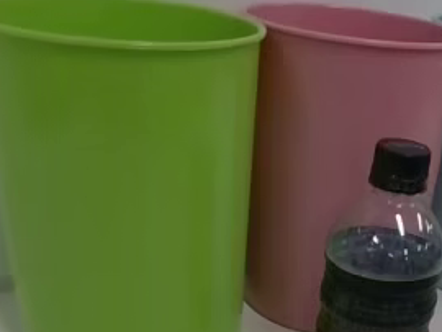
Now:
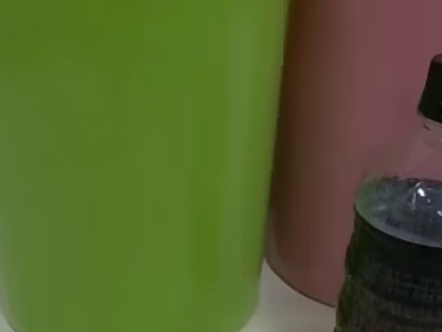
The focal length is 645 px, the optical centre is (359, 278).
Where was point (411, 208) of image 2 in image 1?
[370, 253]
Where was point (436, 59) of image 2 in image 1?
[379, 144]
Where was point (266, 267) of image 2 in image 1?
[246, 307]
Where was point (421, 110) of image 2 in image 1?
[371, 181]
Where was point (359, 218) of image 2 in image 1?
[330, 263]
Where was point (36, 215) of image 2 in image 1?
[69, 280]
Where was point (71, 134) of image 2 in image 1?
[99, 216]
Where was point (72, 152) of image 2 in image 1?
[101, 230]
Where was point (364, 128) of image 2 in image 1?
[321, 186]
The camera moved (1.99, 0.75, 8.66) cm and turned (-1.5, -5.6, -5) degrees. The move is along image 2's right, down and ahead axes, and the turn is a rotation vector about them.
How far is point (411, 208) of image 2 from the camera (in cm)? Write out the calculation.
Match in image 1: (370, 253)
Lens distortion: small
Without the rotation = (370, 253) rotated by (1.5, 5.6, 5) degrees = (436, 240)
Shift in y = 240 - 208 = 32 px
Pixels from centre = 240 - 278 = -38 px
Depth = (focal length · move down - pixels from centre · move ahead) / shift = (645 · 0.75 - (-38) · 8.66) / 32 = (483.75 - (-329.08)) / 32 = 812.83 / 32 = 25.4 cm
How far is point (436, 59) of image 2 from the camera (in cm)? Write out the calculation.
Match in image 1: (379, 144)
Lens distortion: small
Without the rotation = (379, 144) rotated by (1.5, 5.6, 5) degrees = (455, 130)
Shift in y = 130 - 59 = 71 px
Pixels from centre = 130 - 278 = -148 px
Depth = (focal length · move down - pixels from centre · move ahead) / shift = (645 · 0.75 - (-148) · 8.66) / 71 = (483.75 - (-1281.68)) / 71 = 1765.43 / 71 = 24.9 cm
